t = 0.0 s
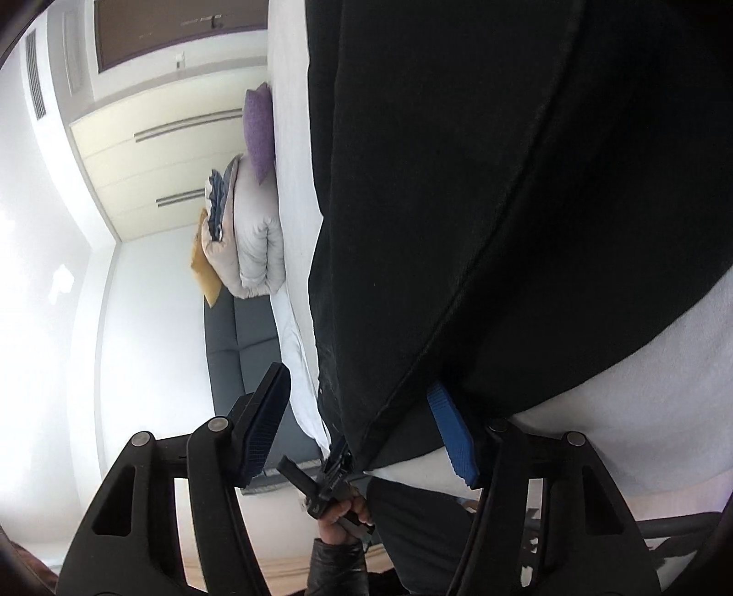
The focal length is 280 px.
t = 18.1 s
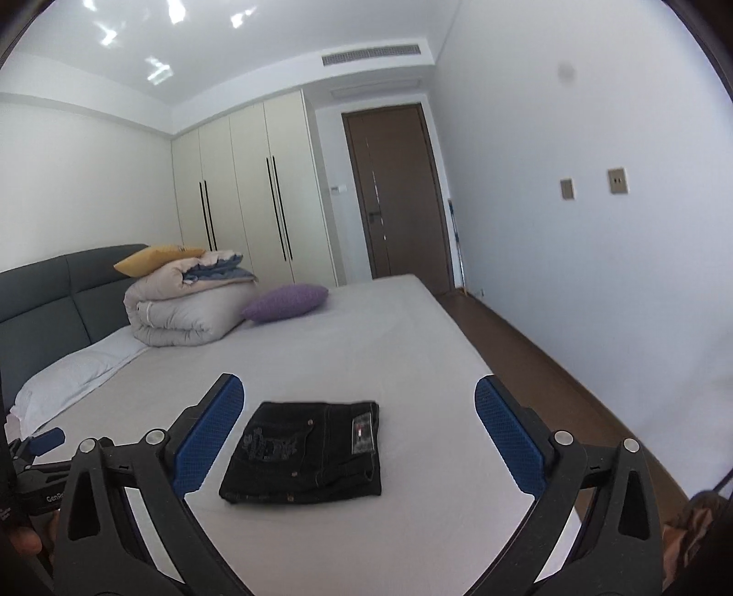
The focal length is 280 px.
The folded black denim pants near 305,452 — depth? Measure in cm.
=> 42 cm.
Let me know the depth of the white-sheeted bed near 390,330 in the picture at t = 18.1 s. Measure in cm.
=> 96 cm.
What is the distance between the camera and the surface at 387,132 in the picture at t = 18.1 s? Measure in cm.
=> 294 cm.
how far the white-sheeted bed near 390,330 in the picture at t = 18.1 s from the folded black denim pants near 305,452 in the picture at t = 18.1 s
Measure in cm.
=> 59 cm.
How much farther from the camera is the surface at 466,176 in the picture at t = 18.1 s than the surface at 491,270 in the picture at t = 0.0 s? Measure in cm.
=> 241 cm.
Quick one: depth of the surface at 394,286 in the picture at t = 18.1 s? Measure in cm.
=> 157 cm.
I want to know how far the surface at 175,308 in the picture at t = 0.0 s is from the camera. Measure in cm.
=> 203 cm.
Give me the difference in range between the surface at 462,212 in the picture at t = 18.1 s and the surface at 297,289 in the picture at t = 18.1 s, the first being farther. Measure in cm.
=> 149 cm.
